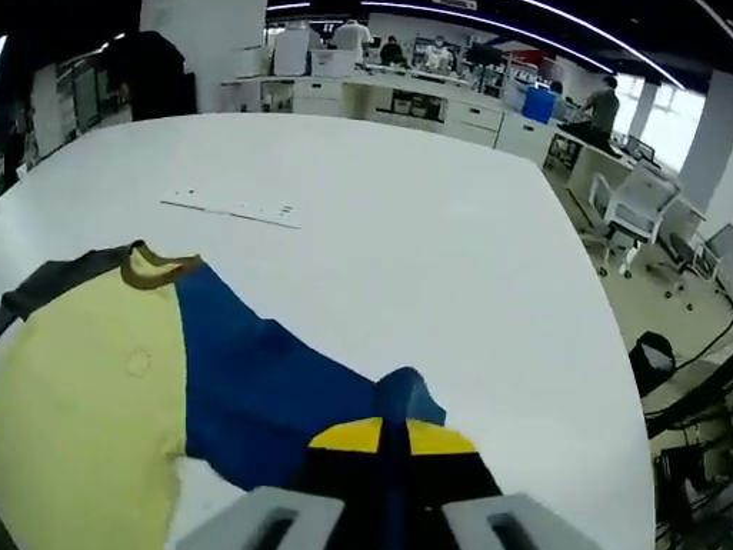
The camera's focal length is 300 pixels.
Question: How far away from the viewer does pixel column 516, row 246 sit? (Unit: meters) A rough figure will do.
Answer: 0.41 meters

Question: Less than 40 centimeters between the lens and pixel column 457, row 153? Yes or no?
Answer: no

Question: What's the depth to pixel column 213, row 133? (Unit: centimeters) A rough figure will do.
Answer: 72 centimeters

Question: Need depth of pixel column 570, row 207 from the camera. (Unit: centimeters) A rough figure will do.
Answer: 235 centimeters

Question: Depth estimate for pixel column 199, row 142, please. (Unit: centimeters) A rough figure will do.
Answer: 67 centimeters

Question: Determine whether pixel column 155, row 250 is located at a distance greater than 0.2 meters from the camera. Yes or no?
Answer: yes

